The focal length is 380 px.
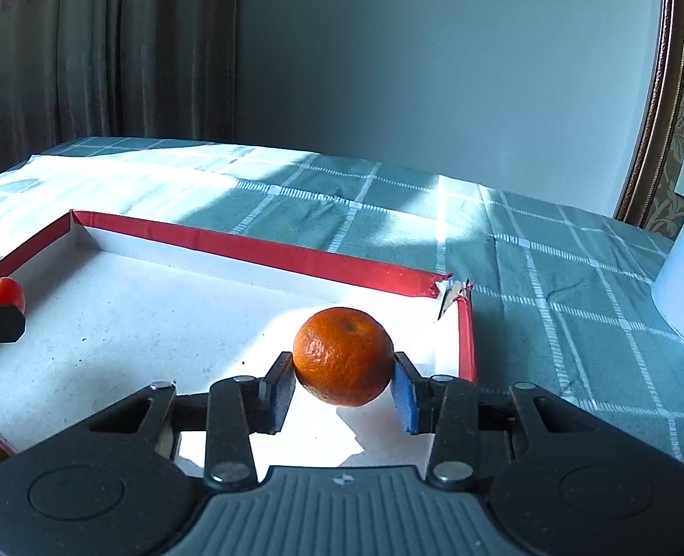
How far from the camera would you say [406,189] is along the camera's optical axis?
1.491ft

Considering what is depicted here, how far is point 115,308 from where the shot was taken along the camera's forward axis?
22.7 centimetres

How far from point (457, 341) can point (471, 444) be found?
15.4 cm

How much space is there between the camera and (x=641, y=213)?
2.192ft

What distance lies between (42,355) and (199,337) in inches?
4.32

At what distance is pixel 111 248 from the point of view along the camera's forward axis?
27.7cm

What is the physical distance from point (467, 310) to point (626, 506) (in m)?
0.176

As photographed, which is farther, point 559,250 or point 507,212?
point 507,212

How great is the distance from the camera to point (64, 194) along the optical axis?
1.215ft

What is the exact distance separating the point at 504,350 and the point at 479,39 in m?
0.877

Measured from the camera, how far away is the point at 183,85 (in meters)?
1.014

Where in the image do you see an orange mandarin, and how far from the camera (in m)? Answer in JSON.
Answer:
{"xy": [343, 355], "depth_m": 0.124}

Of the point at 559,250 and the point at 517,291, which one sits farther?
the point at 559,250

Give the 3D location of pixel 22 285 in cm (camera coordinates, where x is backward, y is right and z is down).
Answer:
(-22.0, -25.3, 0.7)

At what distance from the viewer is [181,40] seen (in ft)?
3.037

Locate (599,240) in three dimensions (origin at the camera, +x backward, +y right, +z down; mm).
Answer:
(-406, 333, -47)

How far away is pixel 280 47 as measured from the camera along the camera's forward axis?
3.359 ft

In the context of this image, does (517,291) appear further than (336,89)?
No
